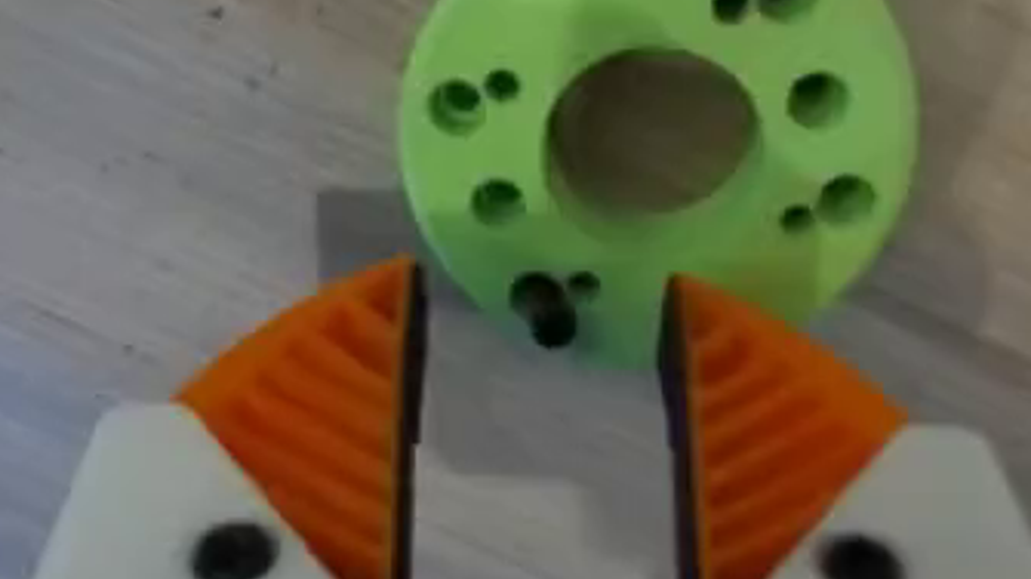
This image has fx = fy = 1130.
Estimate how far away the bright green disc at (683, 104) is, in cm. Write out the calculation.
Physical span ≈ 8.9 cm
Opposite edges: (403, 178), (906, 47)
Span in pixels = √((906 − 403)² + (178 − 47)²) = 520 px
Distance = focal length × physical span / span in pixels = 1130 × 8.9 / 520 = 19.3 cm
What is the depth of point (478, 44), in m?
0.191
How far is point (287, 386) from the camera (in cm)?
17.1
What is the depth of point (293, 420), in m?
0.166
